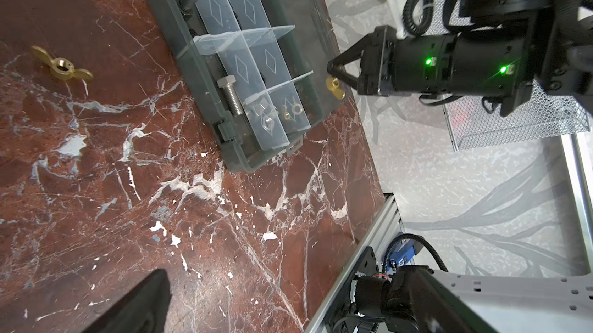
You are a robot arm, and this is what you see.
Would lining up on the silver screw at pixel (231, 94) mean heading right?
No
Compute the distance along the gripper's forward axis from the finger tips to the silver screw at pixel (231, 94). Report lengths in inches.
10.1 in
